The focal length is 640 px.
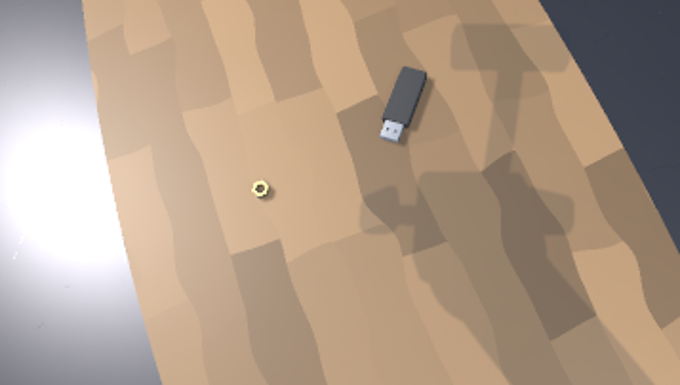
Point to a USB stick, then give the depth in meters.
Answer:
[402,103], 0.415 meters

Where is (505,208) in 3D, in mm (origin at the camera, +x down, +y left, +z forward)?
(10, -103, 389)

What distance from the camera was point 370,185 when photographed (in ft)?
1.336

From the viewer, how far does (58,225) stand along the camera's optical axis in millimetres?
434

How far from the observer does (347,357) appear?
0.373 meters

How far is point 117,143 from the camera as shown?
0.447 m

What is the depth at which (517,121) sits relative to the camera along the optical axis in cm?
40.7

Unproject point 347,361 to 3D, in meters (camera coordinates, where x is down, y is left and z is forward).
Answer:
(0.100, -0.003, 0.372)

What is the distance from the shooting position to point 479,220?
0.389 metres

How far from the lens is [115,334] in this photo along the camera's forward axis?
400mm

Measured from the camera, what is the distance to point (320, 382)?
1.214ft
